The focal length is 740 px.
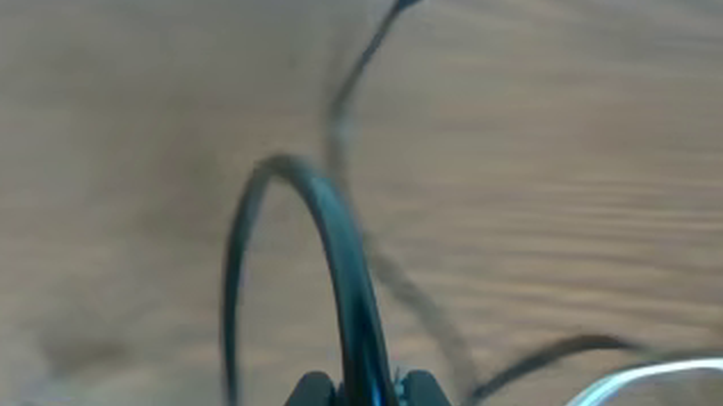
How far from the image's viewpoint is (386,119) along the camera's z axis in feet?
1.395

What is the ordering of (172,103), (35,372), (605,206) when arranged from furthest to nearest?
(605,206)
(172,103)
(35,372)

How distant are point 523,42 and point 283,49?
0.496ft

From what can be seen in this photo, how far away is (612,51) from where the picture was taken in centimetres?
47.2

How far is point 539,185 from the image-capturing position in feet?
1.426

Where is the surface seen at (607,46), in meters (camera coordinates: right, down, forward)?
(0.159, -0.101, 0.472)

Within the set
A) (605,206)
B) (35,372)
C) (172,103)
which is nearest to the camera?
(35,372)

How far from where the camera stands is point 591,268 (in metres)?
0.428

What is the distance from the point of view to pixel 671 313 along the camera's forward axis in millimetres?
431

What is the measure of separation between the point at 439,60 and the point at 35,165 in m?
0.232

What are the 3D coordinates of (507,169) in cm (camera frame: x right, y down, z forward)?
(8.5, -2.0, 43.3)

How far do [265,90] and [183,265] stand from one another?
10.7cm

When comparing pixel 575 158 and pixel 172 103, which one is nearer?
pixel 172 103

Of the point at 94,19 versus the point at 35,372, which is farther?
the point at 94,19

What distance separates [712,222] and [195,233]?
0.309 m

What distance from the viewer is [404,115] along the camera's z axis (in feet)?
1.404

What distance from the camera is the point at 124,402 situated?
0.357 metres

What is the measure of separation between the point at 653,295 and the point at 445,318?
0.128m

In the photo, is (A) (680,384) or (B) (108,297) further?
(A) (680,384)

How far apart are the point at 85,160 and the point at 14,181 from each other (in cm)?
3.5

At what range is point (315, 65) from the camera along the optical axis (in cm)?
42.4

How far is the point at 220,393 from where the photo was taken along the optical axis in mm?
368

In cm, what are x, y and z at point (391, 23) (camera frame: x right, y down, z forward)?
(1.8, -10.9, 44.2)
